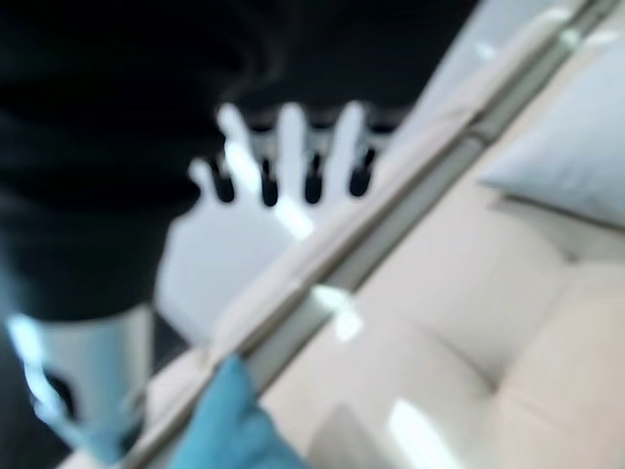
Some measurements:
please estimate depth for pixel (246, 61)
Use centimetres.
Around 6.2 centimetres.

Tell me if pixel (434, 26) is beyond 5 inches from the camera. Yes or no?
no

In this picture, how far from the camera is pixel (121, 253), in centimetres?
It's about 9.4 centimetres away.

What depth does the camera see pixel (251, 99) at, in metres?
The depth is 0.089 metres.

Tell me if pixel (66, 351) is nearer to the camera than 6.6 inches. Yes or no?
yes

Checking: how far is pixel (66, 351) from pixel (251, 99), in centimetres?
About 11.7 centimetres.

